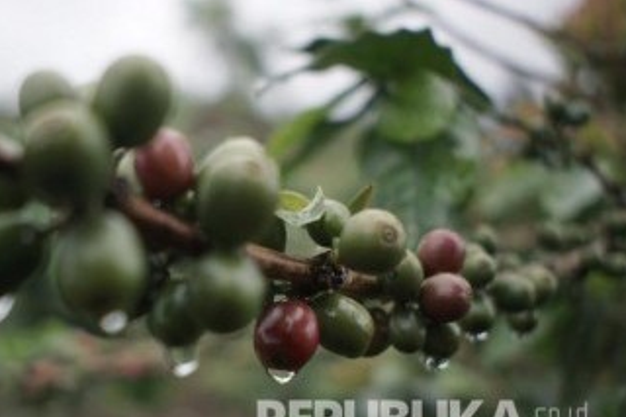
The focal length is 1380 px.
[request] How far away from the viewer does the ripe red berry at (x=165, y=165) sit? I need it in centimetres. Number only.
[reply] 24.7
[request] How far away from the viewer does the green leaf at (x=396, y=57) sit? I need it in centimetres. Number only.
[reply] 41.5
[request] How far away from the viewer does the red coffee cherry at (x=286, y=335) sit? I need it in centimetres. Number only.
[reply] 26.4
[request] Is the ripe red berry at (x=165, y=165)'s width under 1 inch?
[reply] yes
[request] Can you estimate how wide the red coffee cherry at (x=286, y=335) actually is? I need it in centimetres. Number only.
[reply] 1.2
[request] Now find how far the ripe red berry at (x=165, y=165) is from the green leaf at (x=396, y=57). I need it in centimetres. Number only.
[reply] 18.5
